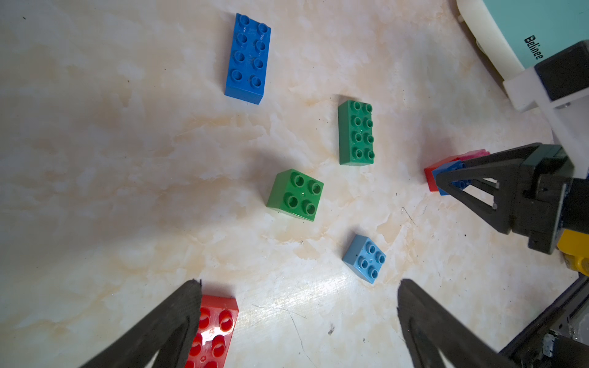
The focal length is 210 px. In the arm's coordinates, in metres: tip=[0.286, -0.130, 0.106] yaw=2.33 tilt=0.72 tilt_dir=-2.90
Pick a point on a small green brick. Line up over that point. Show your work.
Small green brick: at (295, 196)
Spot straight below the gripper: (253, 254)
Gap right in the image: about 0.022 m
Gap up in the image: about 0.047 m
Image right, in the arm's axes = (cos(yaw), sin(yaw)) = (cos(2.33), sin(2.33)) = (-0.688, 0.725)
Image up, in the arm's axes = (-sin(yaw), cos(yaw)) = (-0.725, -0.688)
Move = gap right * image right + gap up * image up = 0.022 * (-0.688, 0.725) + 0.047 * (-0.725, -0.688) = (-0.049, -0.016) m
New position = tip + move = (0.286, -0.130) + (-0.049, -0.016) = (0.237, -0.146) m
Distance to move = sqrt((-0.049)^2 + (-0.016)^2) = 0.052 m
Lined up before moving (within 0.02 m)? 0.052 >= 0.02, so no
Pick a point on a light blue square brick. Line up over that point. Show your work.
Light blue square brick: at (365, 258)
Spot straight below the gripper: (253, 254)
Gap right in the image: about 0.106 m
Gap up in the image: about -0.009 m
Image right, in the arm's axes = (cos(yaw), sin(yaw)) = (cos(2.33), sin(2.33)) = (-0.688, 0.725)
Image up, in the arm's axes = (-sin(yaw), cos(yaw)) = (-0.725, -0.688)
Move = gap right * image right + gap up * image up = 0.106 * (-0.688, 0.725) + (-0.009) * (-0.725, -0.688) = (-0.066, 0.083) m
New position = tip + move = (0.286, -0.130) + (-0.066, 0.083) = (0.220, -0.047) m
Distance to move = sqrt((-0.066)^2 + 0.083^2) = 0.106 m
Lined up before moving (within 0.02 m)? 0.106 >= 0.02, so no
